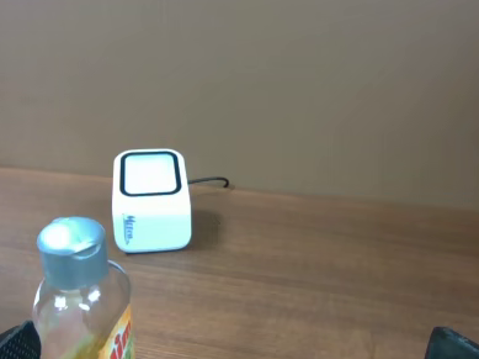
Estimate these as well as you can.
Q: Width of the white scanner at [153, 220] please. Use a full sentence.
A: To grasp the white scanner at [153, 220], the gripper must open about 9 centimeters.
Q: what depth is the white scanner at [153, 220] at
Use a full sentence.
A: The camera sees the white scanner at [153, 220] at a depth of 46 centimeters.
